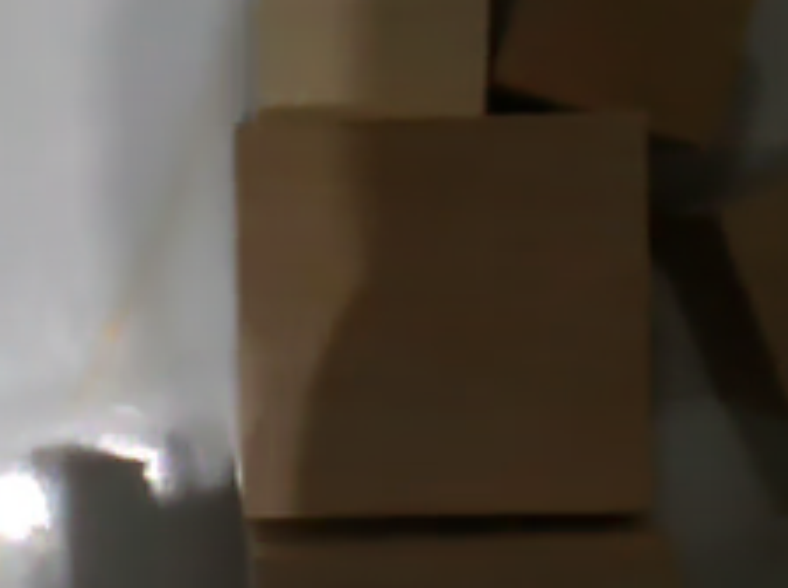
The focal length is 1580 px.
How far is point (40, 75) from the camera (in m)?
0.238
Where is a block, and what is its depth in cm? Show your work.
Position in the image: (443, 236)
Edges: (238, 318), (648, 313)
Size in pixels = √((648 - 238)² + (318 - 313)²) = 410 px
Actual size ≈ 4.9 cm
Distance from the camera = focal length · actual size / size in pixels = 1580 · 4.9 / 410 = 18.9 cm
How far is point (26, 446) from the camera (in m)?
0.241
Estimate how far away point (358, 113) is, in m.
0.207
